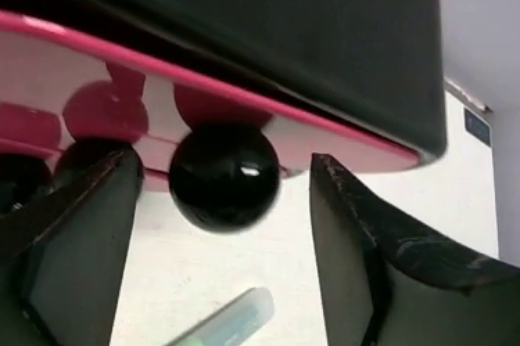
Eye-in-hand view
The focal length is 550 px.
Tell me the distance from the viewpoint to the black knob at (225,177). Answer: 0.138 m.
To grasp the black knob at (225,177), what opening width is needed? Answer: 0.029 m.
